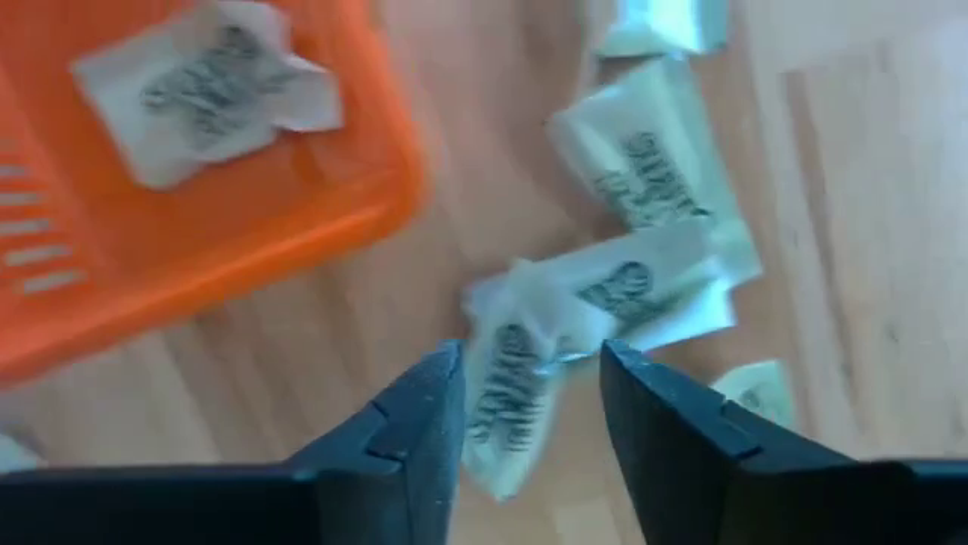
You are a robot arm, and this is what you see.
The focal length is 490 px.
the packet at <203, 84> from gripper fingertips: 10.1 centimeters
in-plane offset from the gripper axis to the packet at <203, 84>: left by 7.8 centimeters and up by 5.7 centimeters
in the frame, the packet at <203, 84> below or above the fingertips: above
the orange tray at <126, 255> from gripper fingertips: 11.2 centimeters
